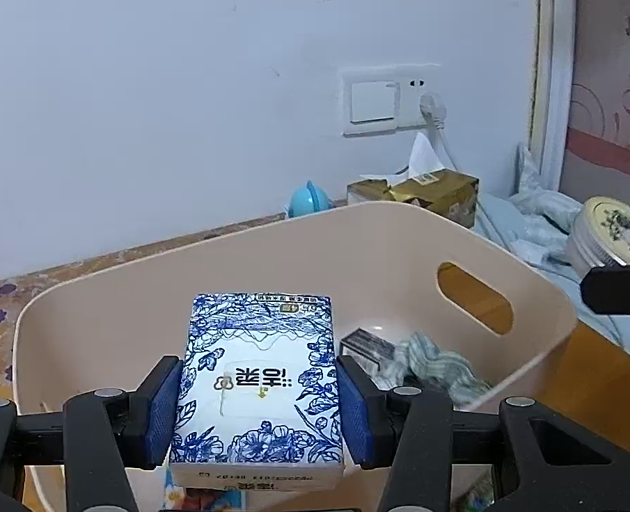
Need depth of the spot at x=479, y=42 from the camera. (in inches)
28.4
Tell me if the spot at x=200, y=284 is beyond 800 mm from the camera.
No.
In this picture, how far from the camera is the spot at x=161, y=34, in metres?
0.507
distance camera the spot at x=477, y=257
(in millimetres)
354
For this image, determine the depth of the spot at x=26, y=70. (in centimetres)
45.2
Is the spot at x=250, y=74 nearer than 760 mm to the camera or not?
Yes.
